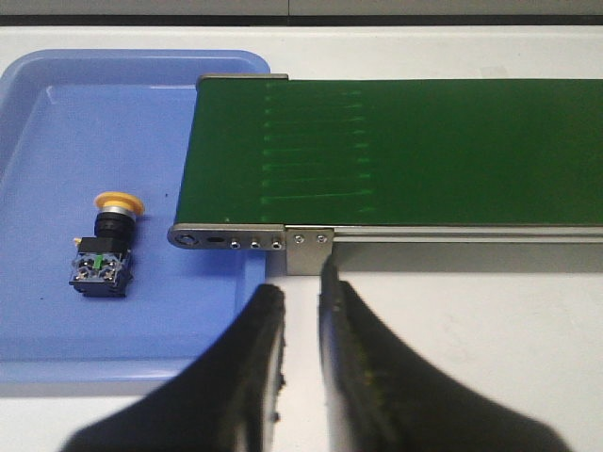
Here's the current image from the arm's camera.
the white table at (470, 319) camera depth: 34.9 cm
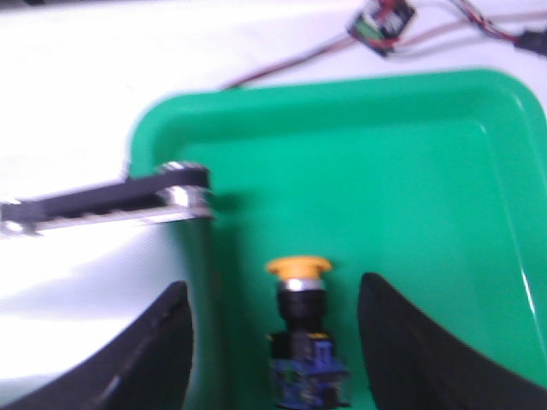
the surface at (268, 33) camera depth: 32.1 cm
